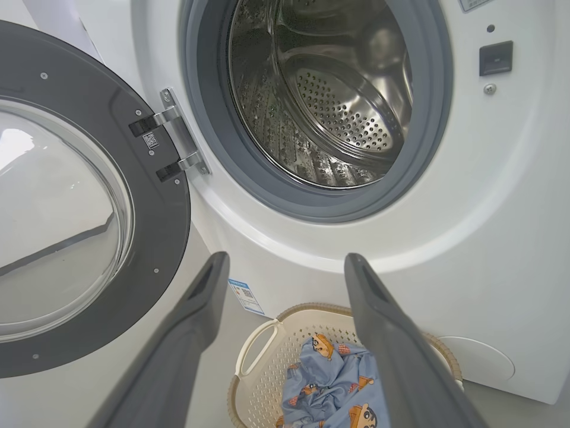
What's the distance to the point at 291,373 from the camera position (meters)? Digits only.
0.47
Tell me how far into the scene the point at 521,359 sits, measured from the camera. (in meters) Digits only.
0.35
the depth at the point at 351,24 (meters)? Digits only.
0.51
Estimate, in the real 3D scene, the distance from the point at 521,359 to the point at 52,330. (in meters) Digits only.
0.62
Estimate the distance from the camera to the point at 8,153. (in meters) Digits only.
0.33
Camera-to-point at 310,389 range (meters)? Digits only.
0.44
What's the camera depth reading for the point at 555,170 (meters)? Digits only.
0.22
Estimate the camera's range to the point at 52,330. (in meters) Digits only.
0.39
